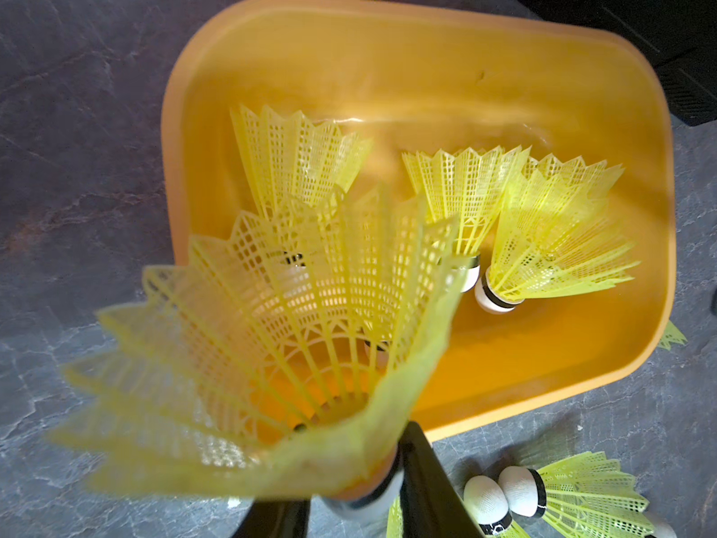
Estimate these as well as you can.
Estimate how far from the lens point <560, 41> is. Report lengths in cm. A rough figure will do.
14 cm
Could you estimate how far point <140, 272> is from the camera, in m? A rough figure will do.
0.15 m
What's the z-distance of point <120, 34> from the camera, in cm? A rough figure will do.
14 cm
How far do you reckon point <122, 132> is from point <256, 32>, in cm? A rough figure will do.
9 cm
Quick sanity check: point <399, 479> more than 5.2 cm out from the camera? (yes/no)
Yes
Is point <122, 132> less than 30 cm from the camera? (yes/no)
Yes
